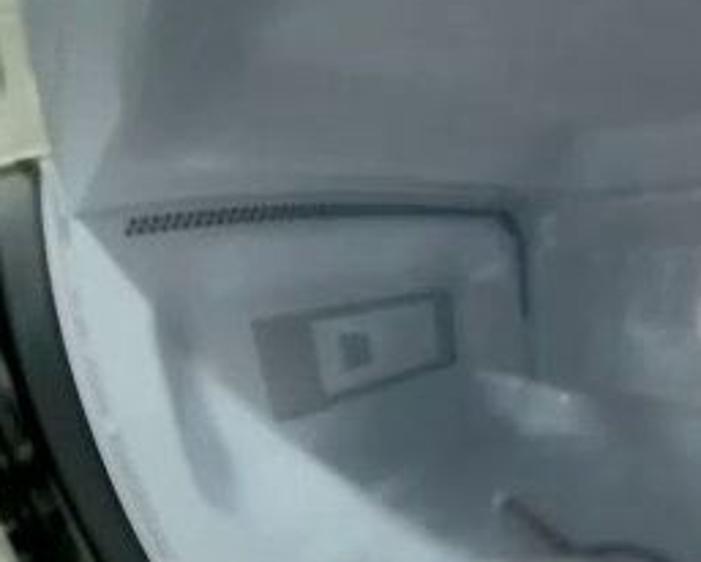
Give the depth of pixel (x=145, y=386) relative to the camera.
around 162 mm
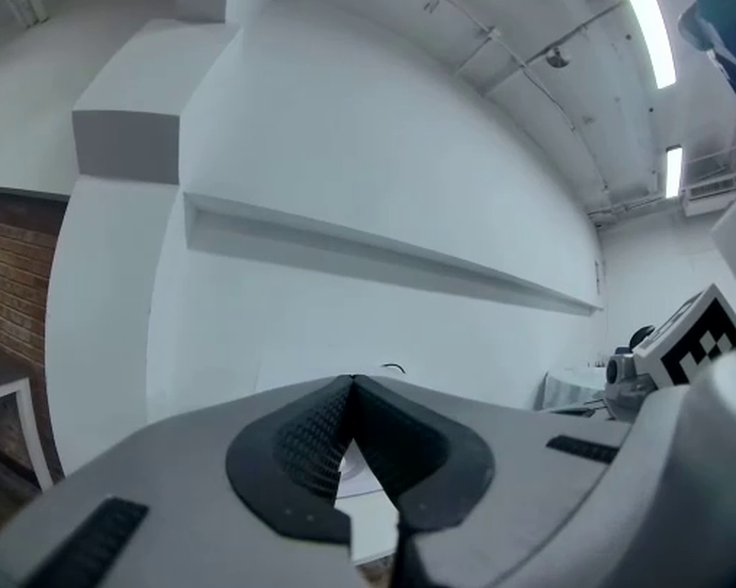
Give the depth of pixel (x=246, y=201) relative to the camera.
around 557 mm
